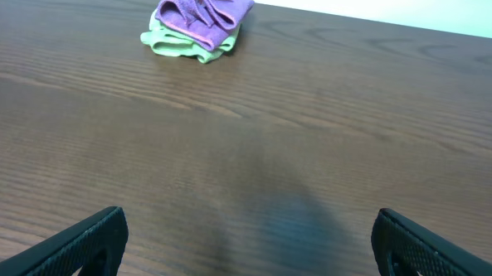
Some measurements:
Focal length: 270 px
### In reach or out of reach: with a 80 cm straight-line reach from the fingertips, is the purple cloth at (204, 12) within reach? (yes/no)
yes

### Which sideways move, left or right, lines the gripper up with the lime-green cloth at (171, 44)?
left

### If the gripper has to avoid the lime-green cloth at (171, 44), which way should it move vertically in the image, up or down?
down

